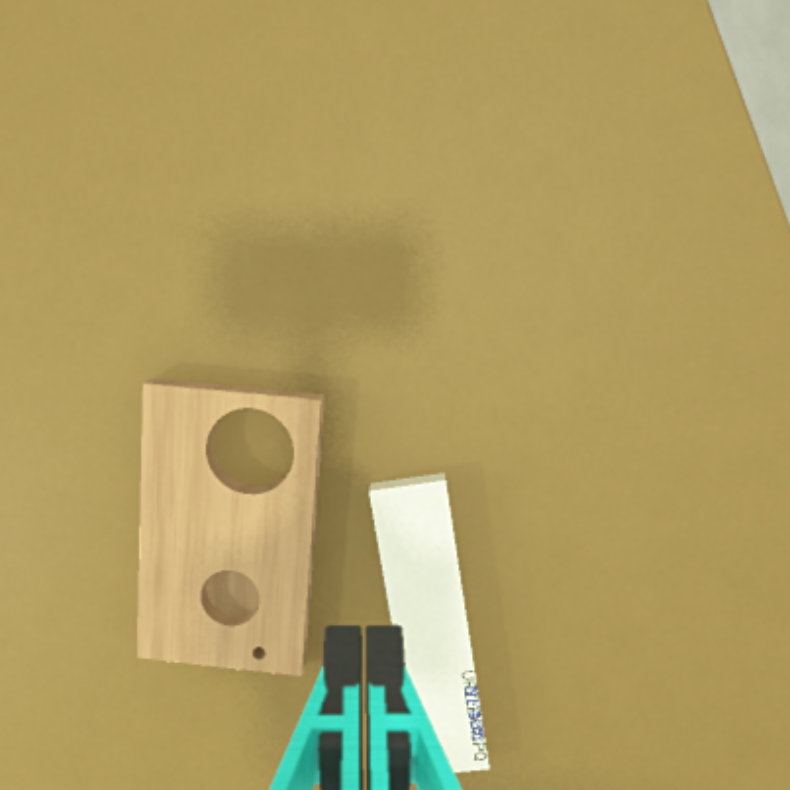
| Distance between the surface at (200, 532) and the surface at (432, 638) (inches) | 4.5 inches |
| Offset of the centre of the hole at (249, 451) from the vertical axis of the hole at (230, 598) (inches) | 2.7 inches |
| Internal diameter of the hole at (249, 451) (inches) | 1.5 inches |
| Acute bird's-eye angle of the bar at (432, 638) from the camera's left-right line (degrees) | 81 degrees |
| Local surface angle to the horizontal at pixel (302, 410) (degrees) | 0 degrees |
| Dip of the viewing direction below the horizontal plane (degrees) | 80 degrees |
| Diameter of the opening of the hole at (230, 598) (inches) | 1.1 inches |
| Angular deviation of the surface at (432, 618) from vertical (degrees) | 90 degrees |
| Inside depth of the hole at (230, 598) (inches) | 0.4 inches |
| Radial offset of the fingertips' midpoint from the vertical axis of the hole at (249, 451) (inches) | 2.4 inches |
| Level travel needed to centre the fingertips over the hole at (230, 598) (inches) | 4.0 inches |
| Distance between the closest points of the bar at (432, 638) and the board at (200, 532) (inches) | 0.9 inches |
